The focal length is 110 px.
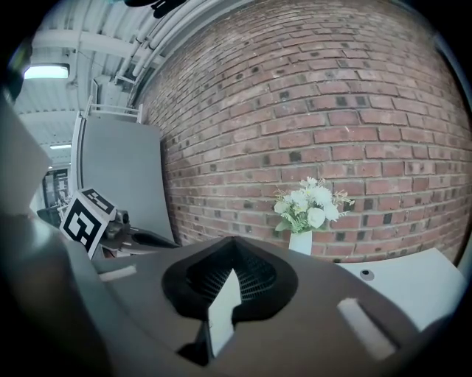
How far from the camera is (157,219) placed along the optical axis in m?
0.648

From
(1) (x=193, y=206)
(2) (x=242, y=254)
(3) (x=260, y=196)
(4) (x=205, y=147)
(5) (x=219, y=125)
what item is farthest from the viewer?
(1) (x=193, y=206)

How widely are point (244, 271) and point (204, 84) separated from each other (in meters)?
0.801

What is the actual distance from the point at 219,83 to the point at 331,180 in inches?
26.32

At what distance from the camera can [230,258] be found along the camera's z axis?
0.316 feet

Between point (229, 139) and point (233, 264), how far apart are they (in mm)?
466

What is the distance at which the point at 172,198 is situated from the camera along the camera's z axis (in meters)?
0.781

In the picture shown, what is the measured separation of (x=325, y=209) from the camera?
20.6 centimetres

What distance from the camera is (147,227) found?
1.908 feet

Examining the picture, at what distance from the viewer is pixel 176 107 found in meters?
0.649

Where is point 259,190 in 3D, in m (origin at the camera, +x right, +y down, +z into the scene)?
(0.091, 0.024, 0.432)

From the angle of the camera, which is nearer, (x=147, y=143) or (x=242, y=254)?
(x=242, y=254)

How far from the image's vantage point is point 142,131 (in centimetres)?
55.2

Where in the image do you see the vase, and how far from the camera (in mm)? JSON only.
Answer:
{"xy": [299, 241], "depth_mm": 291}

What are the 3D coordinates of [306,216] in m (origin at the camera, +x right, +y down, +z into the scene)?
(0.156, 0.070, 0.221)

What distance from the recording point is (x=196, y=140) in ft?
1.878

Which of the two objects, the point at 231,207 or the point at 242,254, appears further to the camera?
the point at 231,207

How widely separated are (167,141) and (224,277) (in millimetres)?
919
